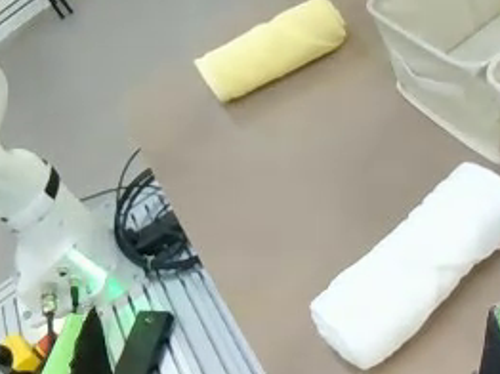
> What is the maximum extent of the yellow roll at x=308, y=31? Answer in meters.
0.208 m.
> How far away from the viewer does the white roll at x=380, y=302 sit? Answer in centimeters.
59.3 cm.
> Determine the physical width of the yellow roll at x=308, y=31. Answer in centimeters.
7.9 cm.
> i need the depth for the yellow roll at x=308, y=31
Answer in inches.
38.1 in.
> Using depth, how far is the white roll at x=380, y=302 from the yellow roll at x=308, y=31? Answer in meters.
0.479 m.
